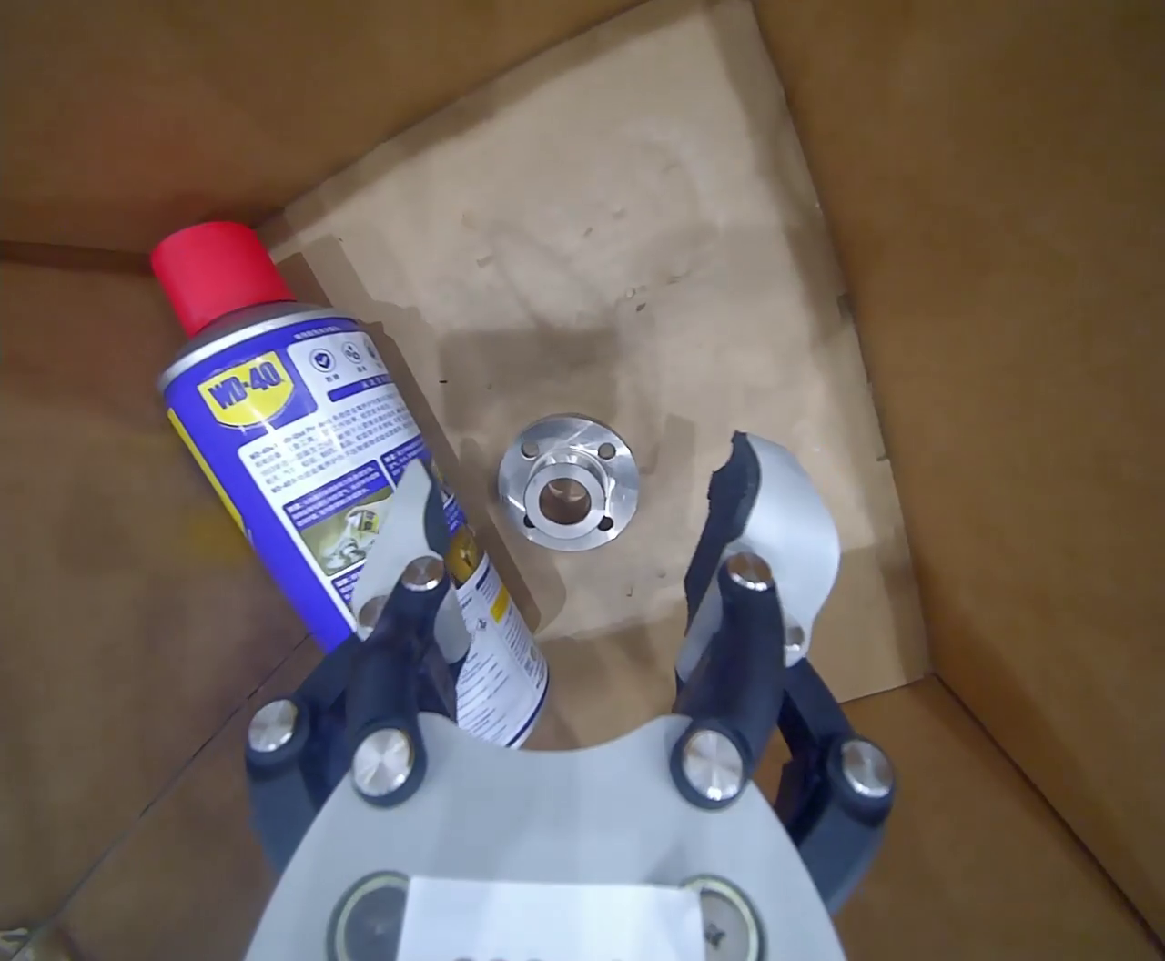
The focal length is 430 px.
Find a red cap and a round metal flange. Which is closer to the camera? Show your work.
Red cap: at (221, 272), depth ~ 12.0 cm
Round metal flange: at (567, 494), depth ~ 16.9 cm
Comparison: 12.0 < 16.9
Closer to the camera: red cap
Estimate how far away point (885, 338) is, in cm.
13.6
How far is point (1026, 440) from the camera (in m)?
0.095
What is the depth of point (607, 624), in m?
0.196
